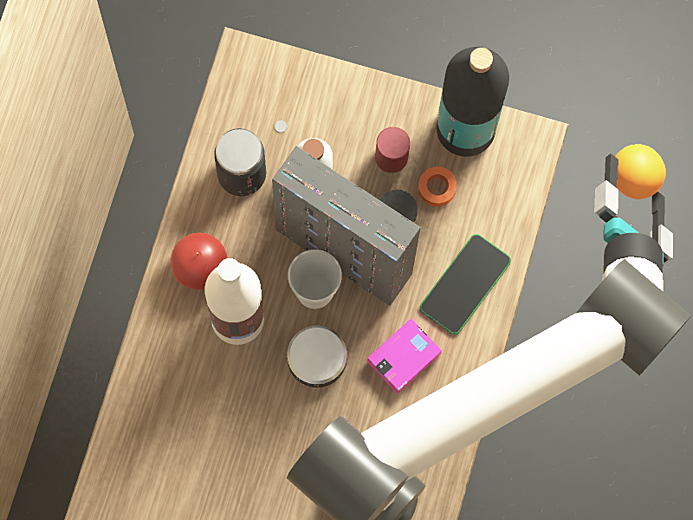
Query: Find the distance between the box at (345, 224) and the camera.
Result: Along the camera's viewing axis, the box at (345, 224) is 288 cm out.
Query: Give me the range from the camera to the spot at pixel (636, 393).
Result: The spot at pixel (636, 393) has a depth from the camera of 389 cm.
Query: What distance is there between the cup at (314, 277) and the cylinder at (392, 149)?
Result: From the cup at (314, 277) to the cylinder at (392, 149) it is 22 cm.
